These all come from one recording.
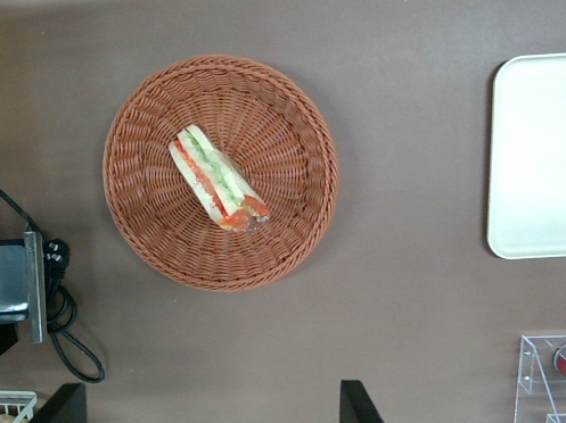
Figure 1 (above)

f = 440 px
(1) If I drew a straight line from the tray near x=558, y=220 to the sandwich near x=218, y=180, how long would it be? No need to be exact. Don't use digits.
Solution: forty-six centimetres
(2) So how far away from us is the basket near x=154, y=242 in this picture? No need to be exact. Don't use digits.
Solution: fifty-eight centimetres
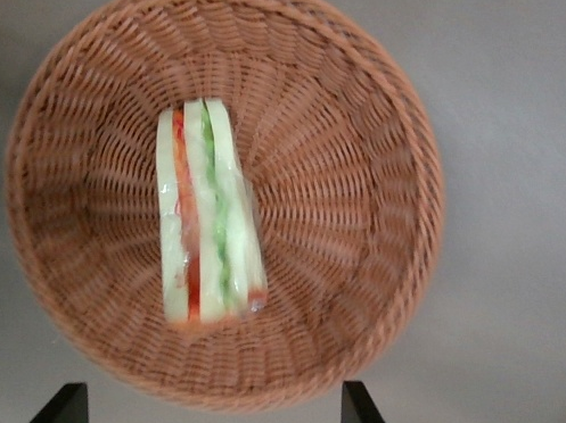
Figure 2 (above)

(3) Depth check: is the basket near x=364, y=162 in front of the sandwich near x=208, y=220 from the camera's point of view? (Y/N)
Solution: N
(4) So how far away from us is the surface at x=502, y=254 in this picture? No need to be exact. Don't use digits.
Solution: thirty-four centimetres
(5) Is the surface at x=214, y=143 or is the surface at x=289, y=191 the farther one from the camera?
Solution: the surface at x=289, y=191
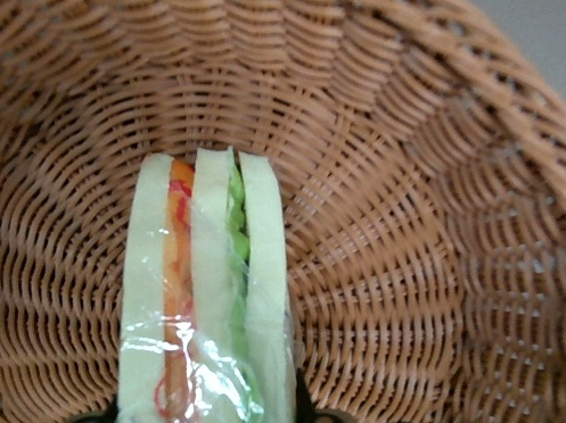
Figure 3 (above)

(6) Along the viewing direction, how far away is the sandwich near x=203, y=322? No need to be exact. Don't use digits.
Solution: thirteen centimetres
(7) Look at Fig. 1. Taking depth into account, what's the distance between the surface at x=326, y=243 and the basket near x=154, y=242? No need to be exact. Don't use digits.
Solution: twenty-three centimetres
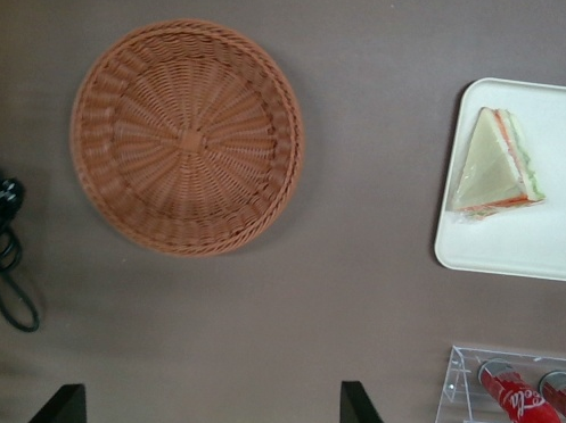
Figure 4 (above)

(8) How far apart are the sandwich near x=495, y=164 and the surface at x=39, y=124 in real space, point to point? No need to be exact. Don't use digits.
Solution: sixty-two centimetres
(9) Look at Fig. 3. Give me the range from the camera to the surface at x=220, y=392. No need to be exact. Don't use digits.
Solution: twelve centimetres
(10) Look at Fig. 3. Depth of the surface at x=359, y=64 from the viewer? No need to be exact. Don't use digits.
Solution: sixteen centimetres
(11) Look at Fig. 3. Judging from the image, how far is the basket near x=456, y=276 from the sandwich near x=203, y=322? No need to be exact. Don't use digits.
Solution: eleven centimetres
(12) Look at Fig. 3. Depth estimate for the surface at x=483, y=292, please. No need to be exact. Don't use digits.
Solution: eighteen centimetres
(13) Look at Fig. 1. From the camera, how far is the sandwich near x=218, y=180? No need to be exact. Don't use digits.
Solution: fifty-two centimetres
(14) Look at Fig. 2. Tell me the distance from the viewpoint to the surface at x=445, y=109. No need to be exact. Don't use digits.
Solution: thirty-two centimetres
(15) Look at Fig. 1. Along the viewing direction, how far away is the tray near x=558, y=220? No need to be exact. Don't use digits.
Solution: sixty centimetres
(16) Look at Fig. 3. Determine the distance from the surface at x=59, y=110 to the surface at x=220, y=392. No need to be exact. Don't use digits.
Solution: thirteen centimetres
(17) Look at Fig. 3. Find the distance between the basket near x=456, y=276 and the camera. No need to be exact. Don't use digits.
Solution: nineteen centimetres
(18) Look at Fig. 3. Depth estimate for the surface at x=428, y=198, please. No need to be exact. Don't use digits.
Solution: eighteen centimetres
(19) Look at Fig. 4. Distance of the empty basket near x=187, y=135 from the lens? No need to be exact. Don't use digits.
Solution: fifty-nine centimetres
